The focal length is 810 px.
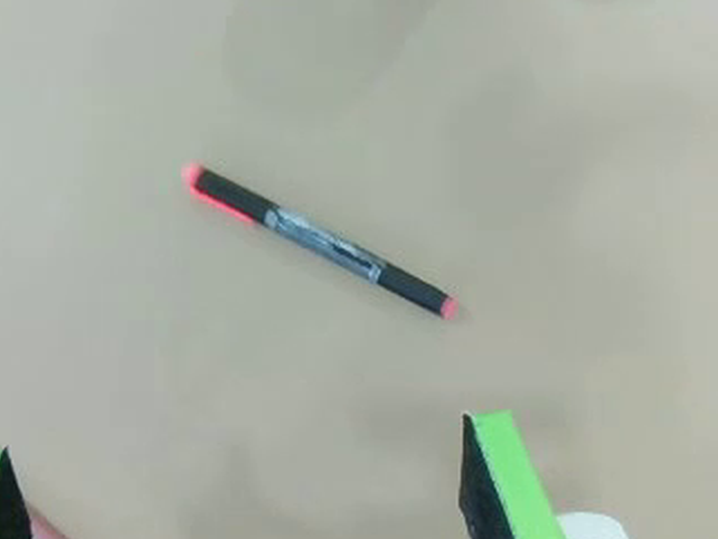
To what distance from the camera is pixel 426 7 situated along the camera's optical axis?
37.9 cm

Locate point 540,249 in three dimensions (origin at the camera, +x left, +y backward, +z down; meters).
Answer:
(-0.079, -0.346, -0.008)

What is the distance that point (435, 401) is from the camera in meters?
0.337

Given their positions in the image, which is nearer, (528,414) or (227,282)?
(528,414)

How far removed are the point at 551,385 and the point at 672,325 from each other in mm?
58

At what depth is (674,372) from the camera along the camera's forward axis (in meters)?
0.326

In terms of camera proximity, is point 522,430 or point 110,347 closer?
point 522,430

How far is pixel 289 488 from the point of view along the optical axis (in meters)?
0.337

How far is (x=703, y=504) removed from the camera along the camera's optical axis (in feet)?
1.020

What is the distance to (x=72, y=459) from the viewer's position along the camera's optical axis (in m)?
0.352

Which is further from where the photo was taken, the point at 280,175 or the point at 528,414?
the point at 280,175

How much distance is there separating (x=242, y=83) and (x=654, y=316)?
0.219 meters

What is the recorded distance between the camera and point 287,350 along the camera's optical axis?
351 mm

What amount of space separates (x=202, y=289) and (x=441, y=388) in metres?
0.116

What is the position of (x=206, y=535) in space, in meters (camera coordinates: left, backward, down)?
(0.063, -0.336, 0.116)

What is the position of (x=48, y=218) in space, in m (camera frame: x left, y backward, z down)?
(0.154, -0.383, -0.025)

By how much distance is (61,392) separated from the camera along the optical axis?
361mm

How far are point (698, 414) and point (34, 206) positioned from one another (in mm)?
327

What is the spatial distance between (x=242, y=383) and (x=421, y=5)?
0.198 metres

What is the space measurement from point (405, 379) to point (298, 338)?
0.050m

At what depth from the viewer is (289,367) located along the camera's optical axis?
34.9 centimetres
